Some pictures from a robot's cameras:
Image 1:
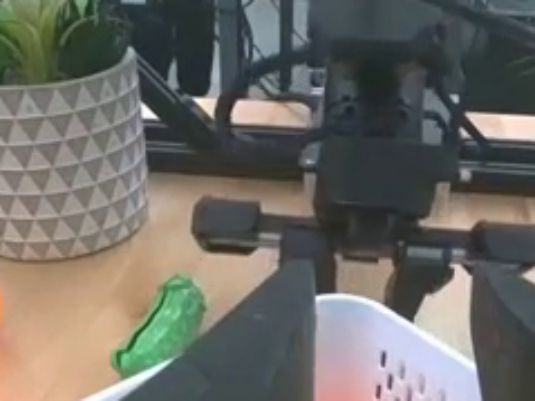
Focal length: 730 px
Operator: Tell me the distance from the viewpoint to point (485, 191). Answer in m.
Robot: 0.593 meters
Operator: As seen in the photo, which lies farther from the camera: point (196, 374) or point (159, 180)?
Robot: Point (159, 180)
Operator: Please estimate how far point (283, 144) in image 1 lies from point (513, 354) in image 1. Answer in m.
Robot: 0.546 meters
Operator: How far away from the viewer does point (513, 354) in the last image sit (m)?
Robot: 0.088 meters
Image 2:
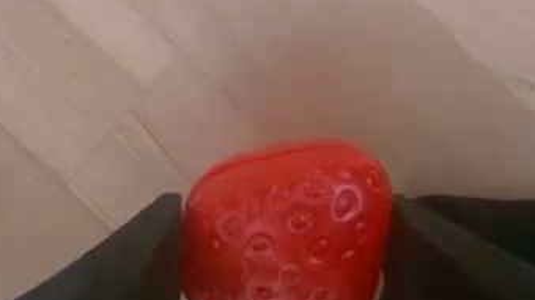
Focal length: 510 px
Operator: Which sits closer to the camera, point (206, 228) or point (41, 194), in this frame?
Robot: Point (206, 228)
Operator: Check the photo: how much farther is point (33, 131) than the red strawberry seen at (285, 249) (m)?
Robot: 0.042 meters
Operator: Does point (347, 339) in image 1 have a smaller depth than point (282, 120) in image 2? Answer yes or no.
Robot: No
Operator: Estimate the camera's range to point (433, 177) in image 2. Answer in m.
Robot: 0.132 meters
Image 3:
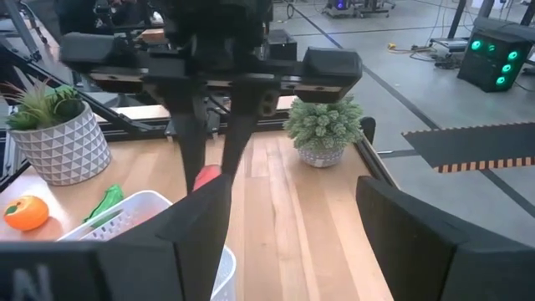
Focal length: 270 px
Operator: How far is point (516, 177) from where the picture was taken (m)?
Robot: 1.727 meters
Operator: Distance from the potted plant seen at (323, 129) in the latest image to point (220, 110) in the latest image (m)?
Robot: 0.317 meters
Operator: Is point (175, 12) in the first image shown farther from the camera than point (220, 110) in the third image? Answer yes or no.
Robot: Yes
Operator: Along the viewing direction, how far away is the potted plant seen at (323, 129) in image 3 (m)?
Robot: 0.469 meters
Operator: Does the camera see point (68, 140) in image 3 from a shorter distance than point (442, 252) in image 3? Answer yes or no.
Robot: No
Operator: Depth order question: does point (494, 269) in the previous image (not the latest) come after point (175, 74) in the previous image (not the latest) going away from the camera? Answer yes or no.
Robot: No
